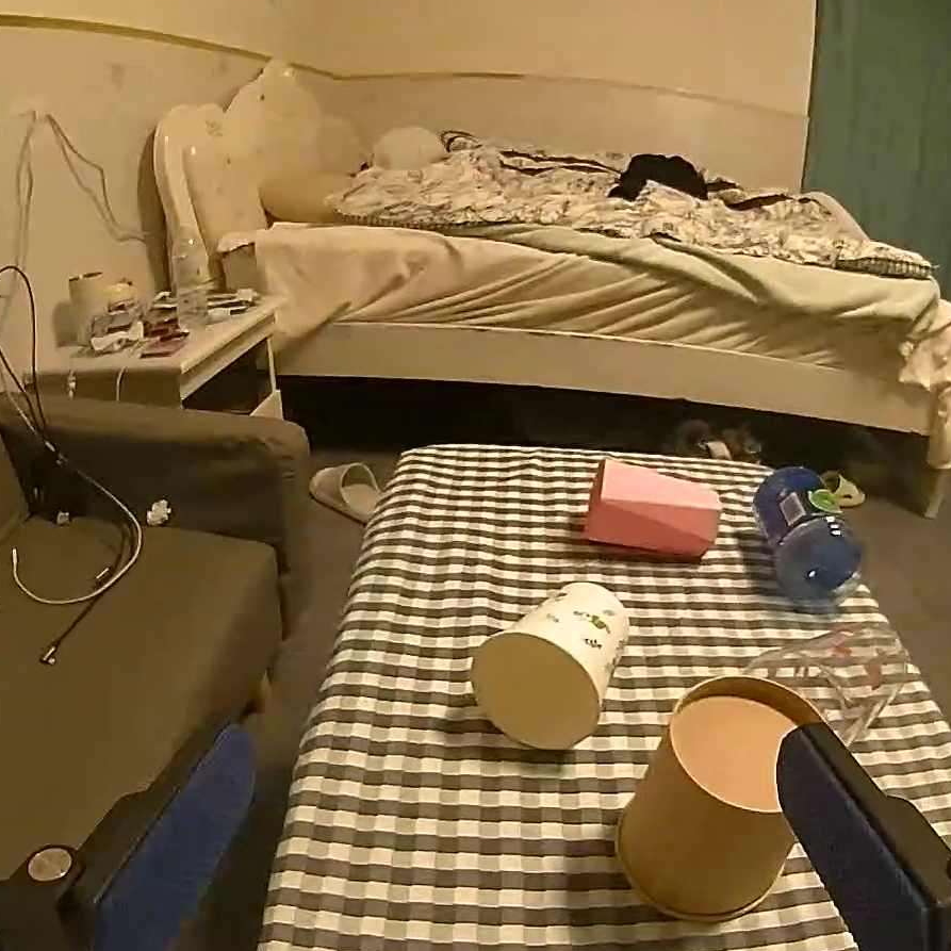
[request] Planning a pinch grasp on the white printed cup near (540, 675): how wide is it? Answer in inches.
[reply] approx. 2.5 in
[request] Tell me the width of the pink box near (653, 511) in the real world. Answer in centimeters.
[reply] approx. 5.8 cm
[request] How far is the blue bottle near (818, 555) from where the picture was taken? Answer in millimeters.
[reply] approx. 432 mm
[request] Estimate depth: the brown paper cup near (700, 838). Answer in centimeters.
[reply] approx. 23.3 cm
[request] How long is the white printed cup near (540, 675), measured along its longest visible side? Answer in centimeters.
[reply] approx. 9.2 cm
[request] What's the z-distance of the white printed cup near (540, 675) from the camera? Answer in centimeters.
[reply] approx. 31.8 cm
